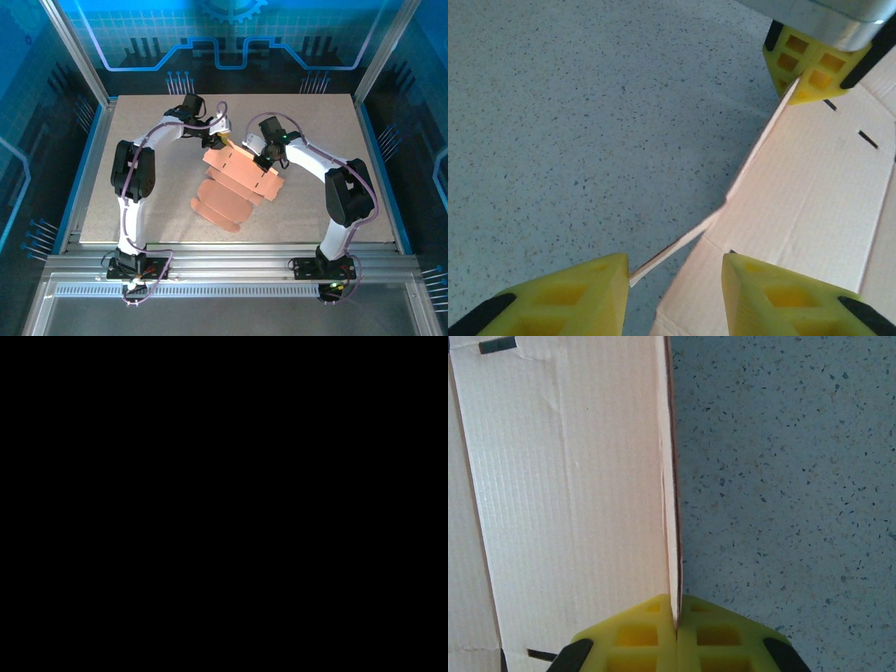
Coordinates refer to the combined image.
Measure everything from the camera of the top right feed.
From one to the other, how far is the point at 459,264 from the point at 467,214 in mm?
43

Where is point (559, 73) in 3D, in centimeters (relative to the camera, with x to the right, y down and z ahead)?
(-12.5, -10.3, 29.8)

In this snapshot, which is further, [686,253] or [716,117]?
[716,117]

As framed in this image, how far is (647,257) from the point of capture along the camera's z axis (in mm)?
206

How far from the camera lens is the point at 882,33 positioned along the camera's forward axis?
0.361 feet

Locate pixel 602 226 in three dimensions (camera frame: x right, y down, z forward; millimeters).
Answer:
(-56, 48, 220)

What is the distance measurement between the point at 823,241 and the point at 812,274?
0.074ft

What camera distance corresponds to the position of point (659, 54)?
11.66 inches

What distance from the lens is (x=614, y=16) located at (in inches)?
13.05

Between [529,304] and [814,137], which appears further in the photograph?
[814,137]

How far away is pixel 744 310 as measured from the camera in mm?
68

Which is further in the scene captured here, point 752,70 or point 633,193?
point 752,70

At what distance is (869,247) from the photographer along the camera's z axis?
0.184 meters

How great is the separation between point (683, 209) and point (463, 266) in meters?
0.183

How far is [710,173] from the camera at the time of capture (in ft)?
0.757

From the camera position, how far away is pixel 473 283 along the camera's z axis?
210 mm

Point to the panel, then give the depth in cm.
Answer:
[812, 182], 18.1 cm

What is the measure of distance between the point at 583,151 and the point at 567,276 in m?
0.193
